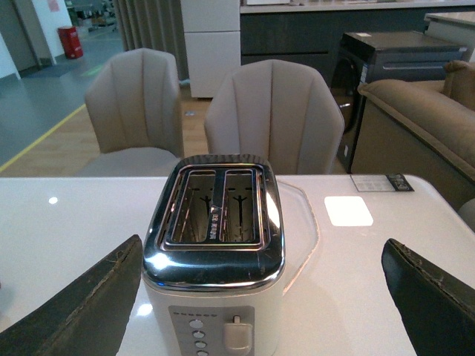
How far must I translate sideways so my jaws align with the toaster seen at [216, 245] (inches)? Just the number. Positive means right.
-1.2
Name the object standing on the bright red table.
The table is white, not red; a toaster stands on it.
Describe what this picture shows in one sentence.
A toaster with a shiny dark top stands on a white table between two dark gripper fingers, with light-coloured chairs and a dark cabinet or appliance in the background.
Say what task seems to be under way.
Possibly approaching or operating a toaster
